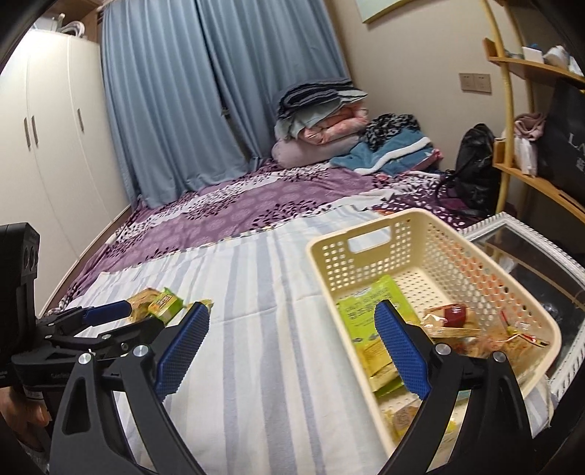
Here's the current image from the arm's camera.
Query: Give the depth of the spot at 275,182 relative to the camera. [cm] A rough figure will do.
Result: 124
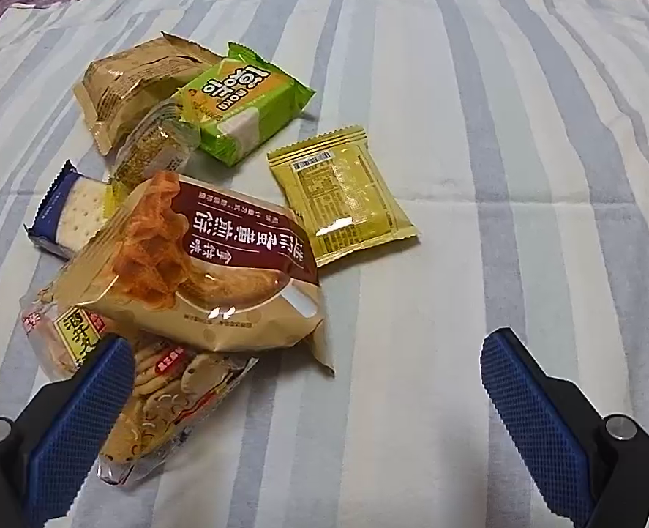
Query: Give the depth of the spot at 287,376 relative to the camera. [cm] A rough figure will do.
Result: 18
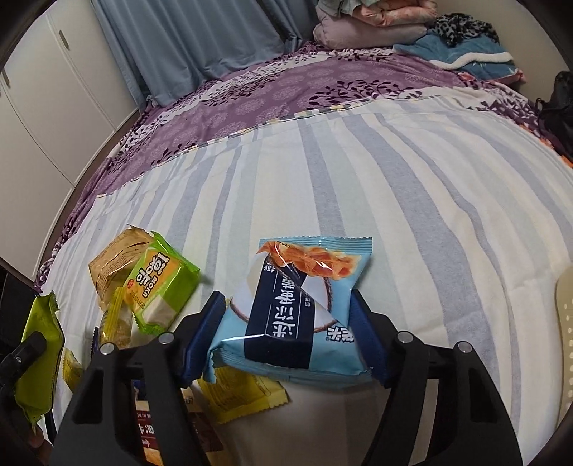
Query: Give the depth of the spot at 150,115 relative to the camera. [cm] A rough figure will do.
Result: 101
